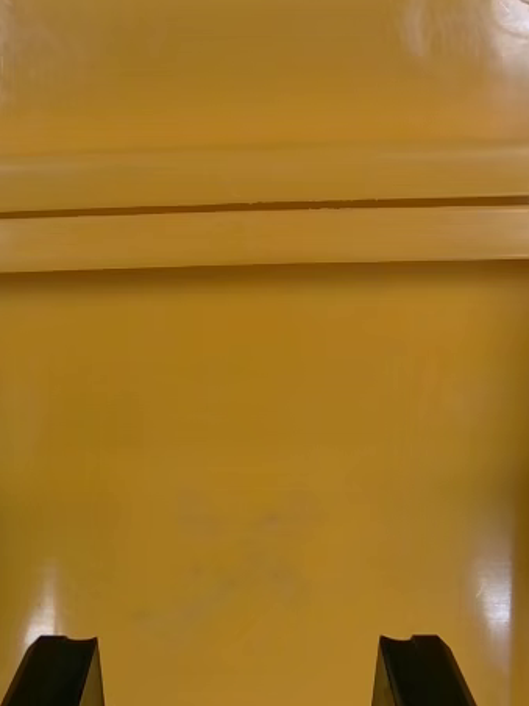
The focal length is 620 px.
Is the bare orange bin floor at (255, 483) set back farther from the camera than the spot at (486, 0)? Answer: yep
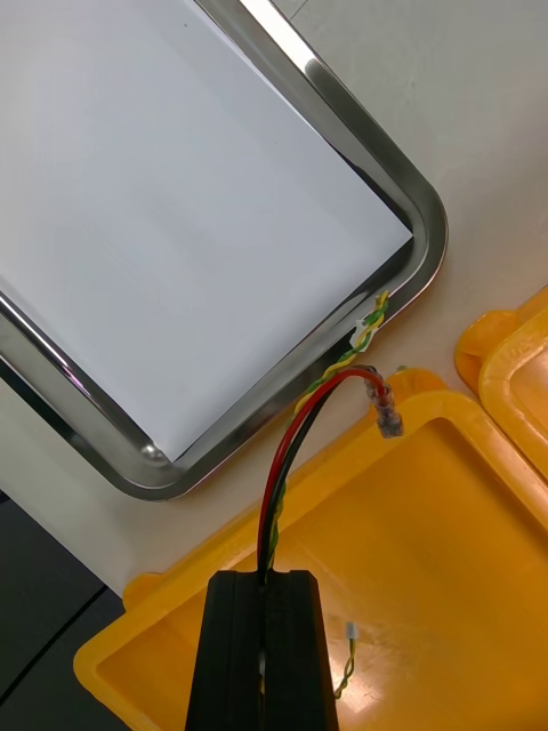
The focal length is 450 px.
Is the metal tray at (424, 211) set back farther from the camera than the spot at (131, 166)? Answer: nope
